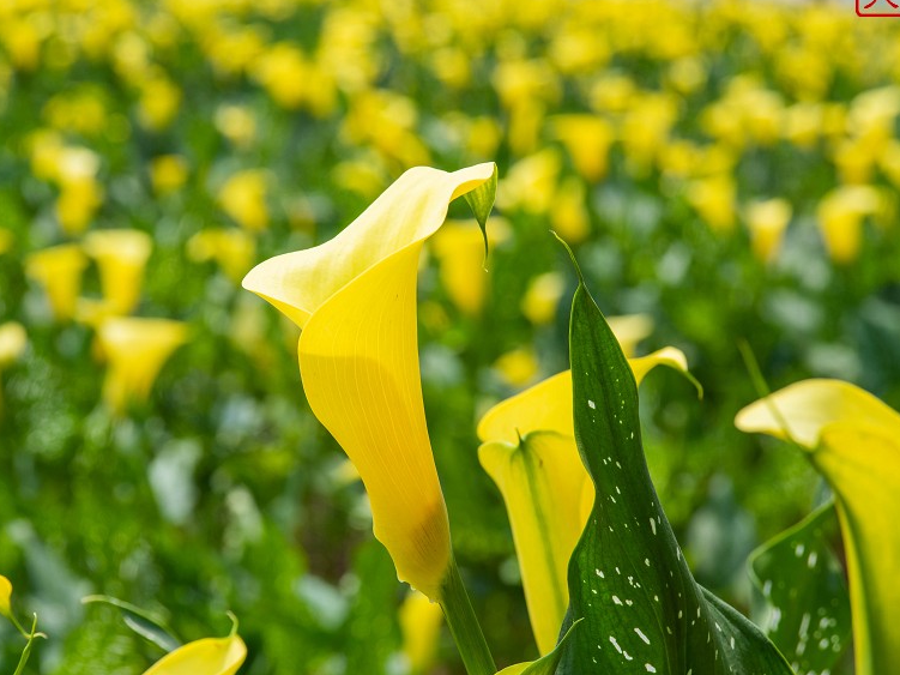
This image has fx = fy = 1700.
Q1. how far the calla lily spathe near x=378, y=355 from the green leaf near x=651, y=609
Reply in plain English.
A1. It's about 0.114 m.

